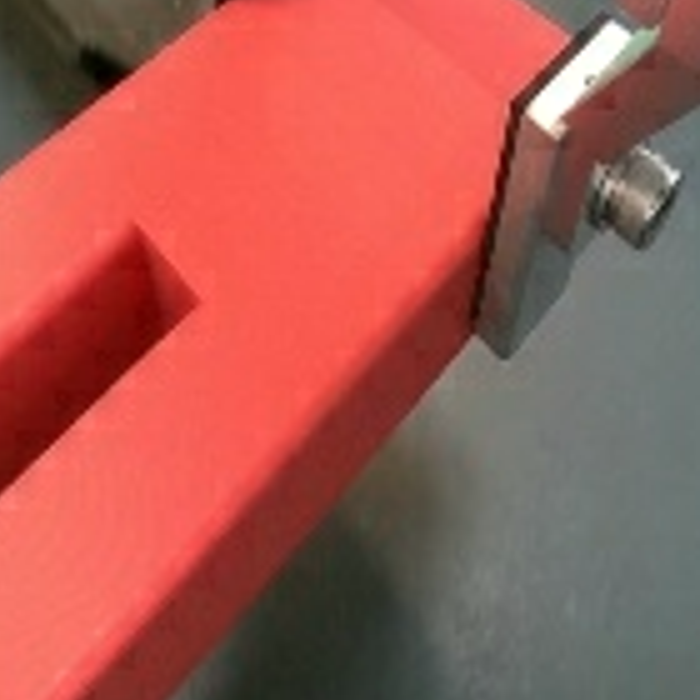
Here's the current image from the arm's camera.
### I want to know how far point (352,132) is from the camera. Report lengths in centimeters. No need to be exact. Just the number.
14

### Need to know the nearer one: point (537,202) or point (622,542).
point (537,202)

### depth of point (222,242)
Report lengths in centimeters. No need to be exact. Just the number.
12

